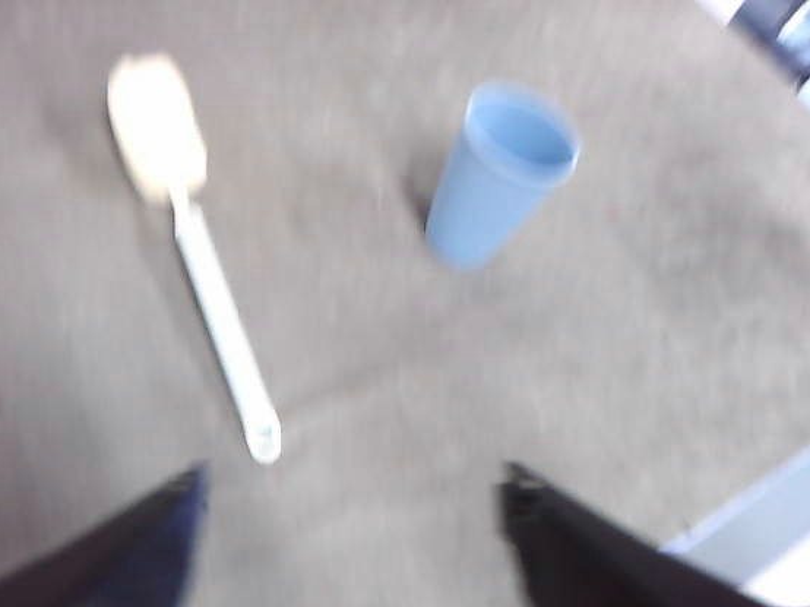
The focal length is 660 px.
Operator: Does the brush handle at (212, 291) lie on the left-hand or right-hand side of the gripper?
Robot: left
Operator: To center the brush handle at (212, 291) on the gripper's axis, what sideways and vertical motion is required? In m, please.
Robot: left 0.091, then down 0.040
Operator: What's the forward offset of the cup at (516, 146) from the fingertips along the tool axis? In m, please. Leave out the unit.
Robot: 0.385
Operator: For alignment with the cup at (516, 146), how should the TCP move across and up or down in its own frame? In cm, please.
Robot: right 11.7, then up 4.2
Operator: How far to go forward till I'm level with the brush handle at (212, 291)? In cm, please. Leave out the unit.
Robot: 29.5
